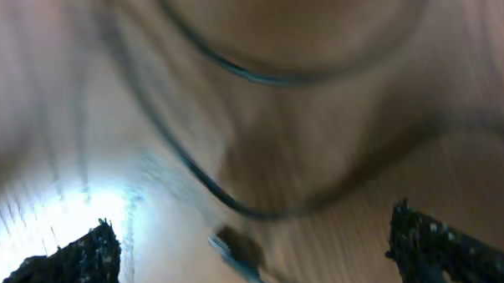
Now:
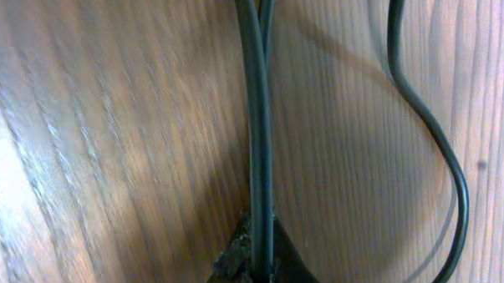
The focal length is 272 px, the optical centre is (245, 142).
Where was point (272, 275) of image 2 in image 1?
on the gripper
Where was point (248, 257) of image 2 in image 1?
on the gripper
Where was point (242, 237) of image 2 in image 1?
on the gripper
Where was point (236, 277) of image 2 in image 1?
on the gripper
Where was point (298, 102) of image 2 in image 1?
[382, 124]
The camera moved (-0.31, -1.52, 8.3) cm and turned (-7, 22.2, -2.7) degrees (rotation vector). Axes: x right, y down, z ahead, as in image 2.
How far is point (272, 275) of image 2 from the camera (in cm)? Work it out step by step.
In image 1: it moves with the camera, so can't triangulate
Estimated depth: about 5.9 cm
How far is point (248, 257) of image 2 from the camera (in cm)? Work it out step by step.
In image 1: it moves with the camera, so can't triangulate
Estimated depth: about 6.7 cm
